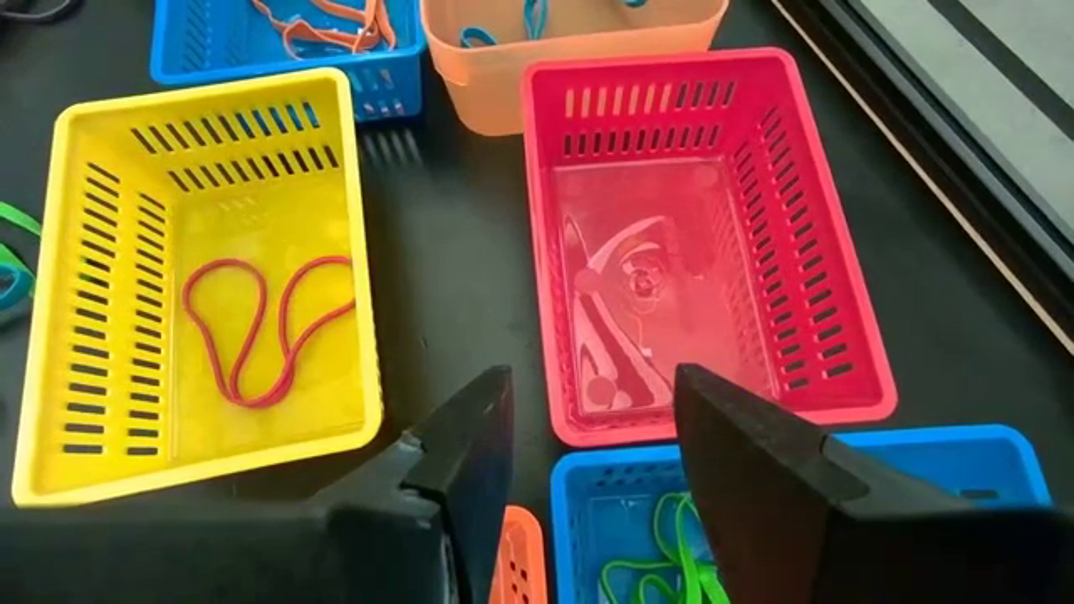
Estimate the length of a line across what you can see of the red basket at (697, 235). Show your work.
Physical size ≈ 11.4 cm
Opposite edges: (536, 258), (846, 228)
Size in the image = √((846 − 536)² + (258 − 228)²) = 311 px
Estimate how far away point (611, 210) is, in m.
0.26
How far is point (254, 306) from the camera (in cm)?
24.3
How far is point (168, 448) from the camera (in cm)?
21.8
